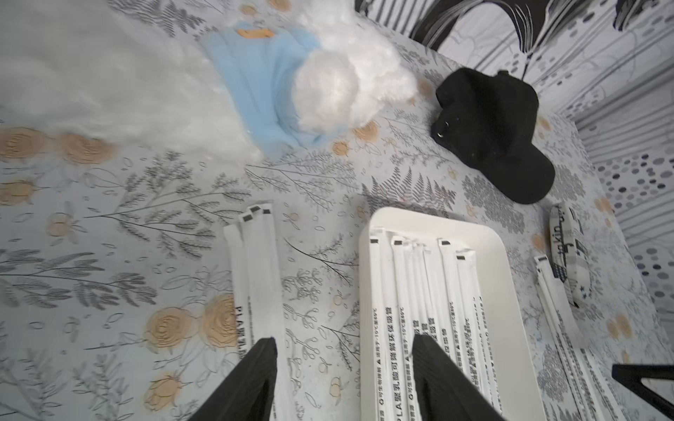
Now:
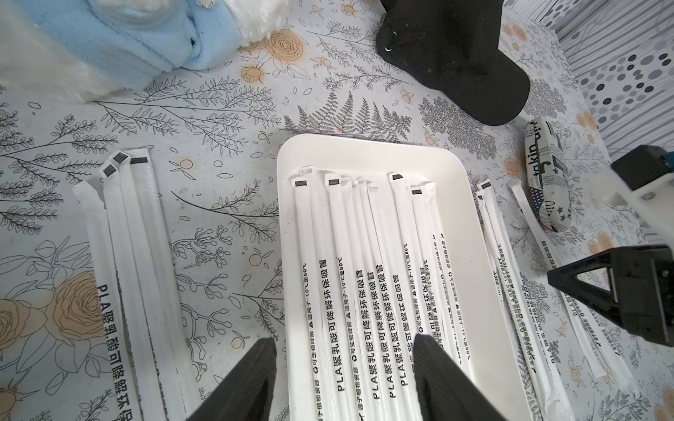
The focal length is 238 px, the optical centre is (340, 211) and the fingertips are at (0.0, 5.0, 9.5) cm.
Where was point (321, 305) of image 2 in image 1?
[387, 346]
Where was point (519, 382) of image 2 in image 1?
out of view
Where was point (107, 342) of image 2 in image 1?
[239, 352]
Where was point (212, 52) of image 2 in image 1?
[325, 138]
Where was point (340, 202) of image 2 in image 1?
[402, 260]
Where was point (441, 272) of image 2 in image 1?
[479, 331]
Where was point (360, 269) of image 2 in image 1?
[416, 319]
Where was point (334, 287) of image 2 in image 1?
[396, 332]
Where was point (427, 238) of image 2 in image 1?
[469, 299]
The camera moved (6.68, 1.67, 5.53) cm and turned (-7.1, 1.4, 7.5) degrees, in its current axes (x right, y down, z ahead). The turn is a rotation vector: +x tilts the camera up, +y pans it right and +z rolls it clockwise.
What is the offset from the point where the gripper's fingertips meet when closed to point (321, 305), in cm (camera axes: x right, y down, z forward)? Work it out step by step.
Match in image 1: (387, 346)
Lens distortion: small
Without the rotation = (387, 346) rotated by (7.1, -1.4, -7.5) degrees = (393, 303)
Disparity in x = 393 − 321 = 72 px
Pixels from centre = 393 − 340 = 53 px
Depth = (focal length × move right − pixels from centre × move ahead) / disparity = (238 × 6.68 − 53 × 5.53) / 72 = (1589.84 − 293.09) / 72 = 1296.75 / 72 = 18.0 cm
Right of the camera ≈ -1.5 cm
Down from the camera ≈ 6.7 cm
Offset = (right, down, depth) − fingertips = (-1.5, 6.7, 18.0) − (0.0, 5.0, 9.5) = (-1.5, 1.7, 8.5) cm
If I closed now, would that point be between the fingertips? no
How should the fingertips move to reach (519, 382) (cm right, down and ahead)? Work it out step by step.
Match in image 1: out of view, so can't triangulate
Depth by eye ≈ 19.3 cm
Right of the camera ≈ 14.5 cm
Down from the camera ≈ 13.0 cm
Offset = (right, down, depth) − fingertips = (14.5, 13.0, 19.3) − (0.0, 5.0, 9.5) = (14.5, 8.0, 9.8) cm
If I closed now, would that point be between the fingertips? no
